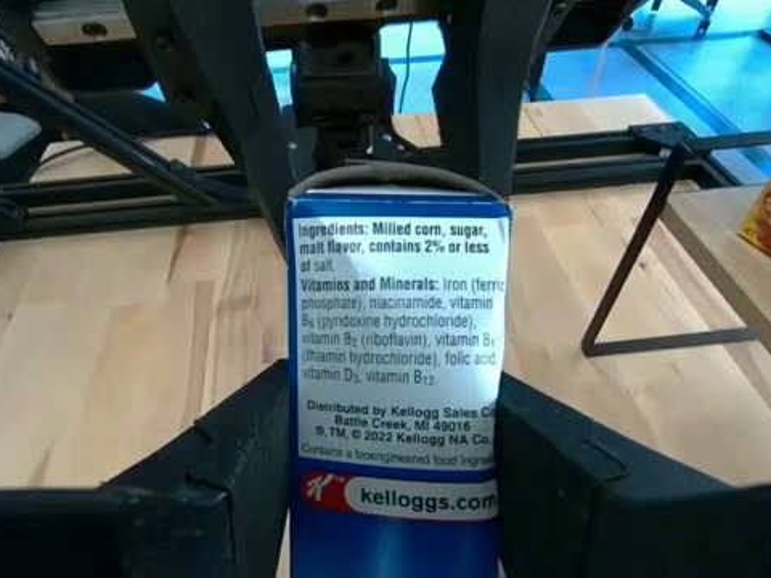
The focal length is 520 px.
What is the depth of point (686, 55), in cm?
277.3
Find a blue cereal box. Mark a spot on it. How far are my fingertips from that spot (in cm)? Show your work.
Where the fingertips would meet: pixel (385, 377), depth ≈ 10.9 cm
Blue cereal box: pixel (397, 251), depth ≈ 8.8 cm
Ahead = object depth - fingertip depth = 8.8 - 10.9 = -2.1 cm
Right of the fingertips ≈ 0.0 cm
Down from the fingertips ≈ -2.5 cm
Straight-line distance = sqrt(ahead^2 + right^2 + down^2) = sqrt((-2.1)^2 + 0.0^2 + (-2.5)^2) = 3.3 cm
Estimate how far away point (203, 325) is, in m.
0.439
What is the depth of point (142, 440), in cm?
36.6
